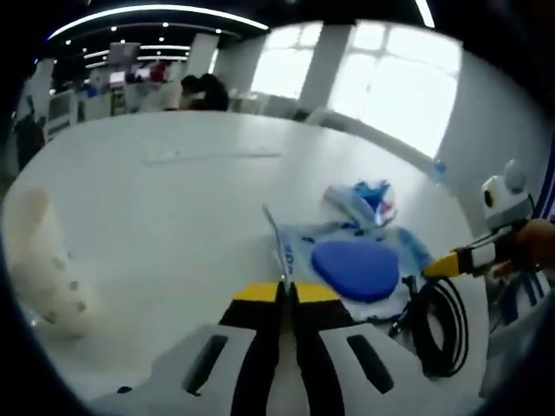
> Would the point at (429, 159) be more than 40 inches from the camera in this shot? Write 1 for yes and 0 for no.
1
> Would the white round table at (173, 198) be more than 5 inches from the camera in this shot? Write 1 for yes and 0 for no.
1
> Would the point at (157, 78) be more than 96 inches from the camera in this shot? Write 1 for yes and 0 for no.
1
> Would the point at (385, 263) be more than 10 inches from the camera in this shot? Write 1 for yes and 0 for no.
0
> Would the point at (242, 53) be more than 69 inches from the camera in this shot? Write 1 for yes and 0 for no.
1
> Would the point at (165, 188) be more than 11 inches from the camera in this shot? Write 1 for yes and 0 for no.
0
